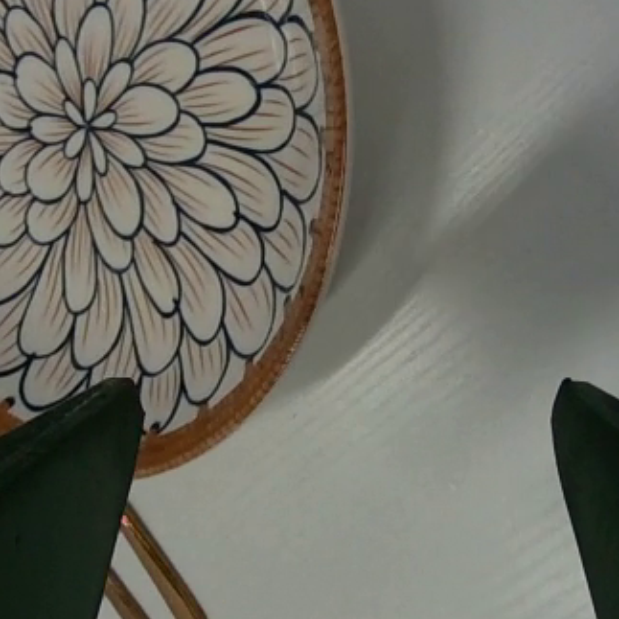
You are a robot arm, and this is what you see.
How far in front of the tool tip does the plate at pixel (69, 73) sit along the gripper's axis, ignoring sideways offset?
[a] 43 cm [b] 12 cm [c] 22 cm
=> [b] 12 cm
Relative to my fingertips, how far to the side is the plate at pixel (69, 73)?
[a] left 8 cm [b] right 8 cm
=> [a] left 8 cm
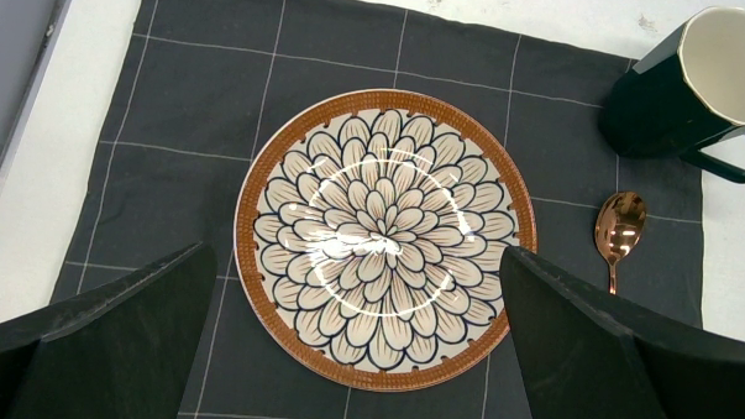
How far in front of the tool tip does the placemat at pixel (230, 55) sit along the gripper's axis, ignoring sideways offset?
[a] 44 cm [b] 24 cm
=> [b] 24 cm
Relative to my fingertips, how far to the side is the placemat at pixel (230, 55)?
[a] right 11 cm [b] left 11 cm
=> [b] left 11 cm
